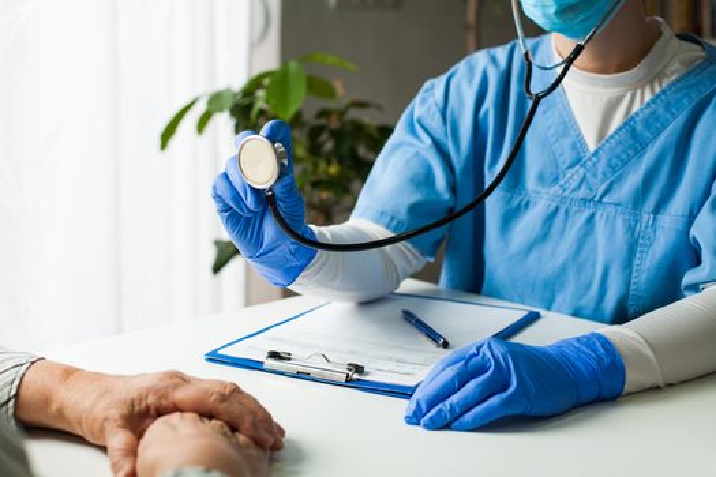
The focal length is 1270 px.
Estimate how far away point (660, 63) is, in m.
1.53
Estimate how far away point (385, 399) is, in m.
1.18
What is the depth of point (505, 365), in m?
1.16
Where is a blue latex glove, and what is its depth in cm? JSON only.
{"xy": [514, 382], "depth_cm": 113.8}
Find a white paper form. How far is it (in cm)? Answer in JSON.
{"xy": [379, 335], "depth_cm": 134.0}
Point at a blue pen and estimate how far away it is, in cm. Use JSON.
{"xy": [424, 329], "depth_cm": 134.2}
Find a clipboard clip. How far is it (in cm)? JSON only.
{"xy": [312, 365], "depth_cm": 122.5}
